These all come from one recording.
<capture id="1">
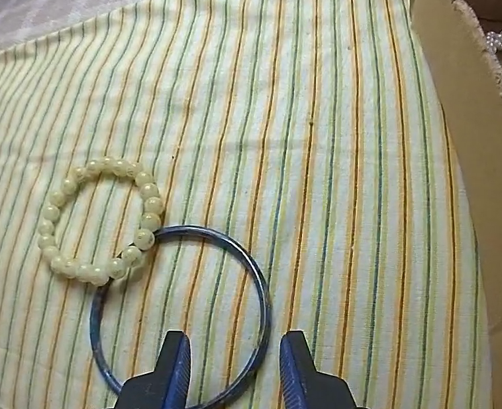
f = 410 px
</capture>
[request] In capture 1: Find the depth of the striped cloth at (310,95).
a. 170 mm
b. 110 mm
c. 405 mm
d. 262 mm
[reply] a
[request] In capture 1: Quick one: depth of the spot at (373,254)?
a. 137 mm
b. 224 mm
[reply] a
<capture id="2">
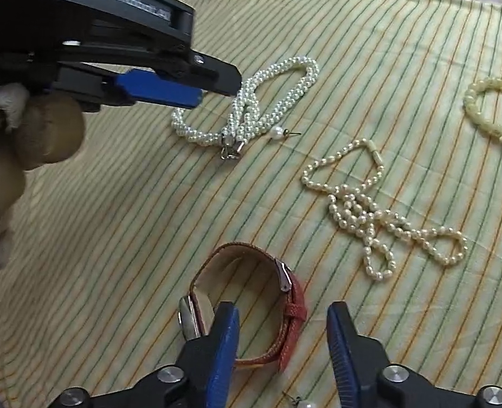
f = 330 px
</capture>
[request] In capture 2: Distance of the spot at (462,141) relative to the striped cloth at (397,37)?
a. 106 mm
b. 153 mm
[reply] a
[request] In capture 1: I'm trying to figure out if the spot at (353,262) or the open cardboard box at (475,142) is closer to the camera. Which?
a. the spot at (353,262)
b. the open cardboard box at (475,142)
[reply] b
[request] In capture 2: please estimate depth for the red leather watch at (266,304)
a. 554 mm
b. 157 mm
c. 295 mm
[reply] b
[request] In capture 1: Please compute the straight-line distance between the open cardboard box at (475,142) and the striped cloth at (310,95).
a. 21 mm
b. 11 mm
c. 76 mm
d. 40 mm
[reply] c
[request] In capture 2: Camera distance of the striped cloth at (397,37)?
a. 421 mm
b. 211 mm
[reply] b
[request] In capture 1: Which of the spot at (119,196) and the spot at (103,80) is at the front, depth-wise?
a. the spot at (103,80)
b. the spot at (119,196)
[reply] b
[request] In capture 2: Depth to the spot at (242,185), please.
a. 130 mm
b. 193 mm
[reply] b
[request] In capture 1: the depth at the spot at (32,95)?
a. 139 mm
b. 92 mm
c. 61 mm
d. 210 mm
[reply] d
